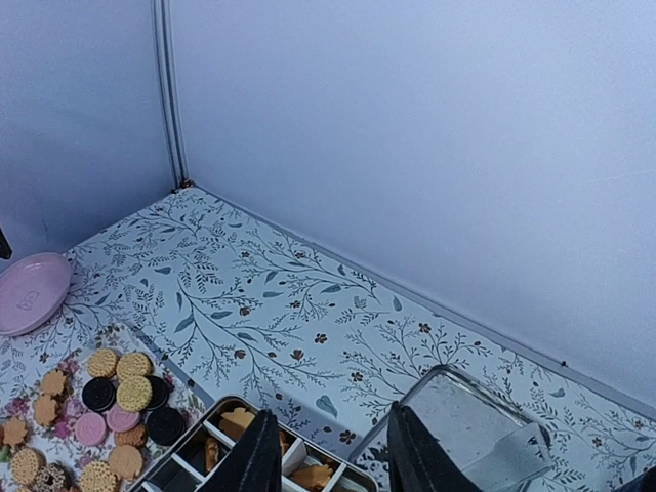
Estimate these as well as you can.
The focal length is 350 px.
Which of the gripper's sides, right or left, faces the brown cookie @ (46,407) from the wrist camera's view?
left
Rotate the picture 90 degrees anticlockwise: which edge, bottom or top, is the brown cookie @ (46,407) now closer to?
bottom
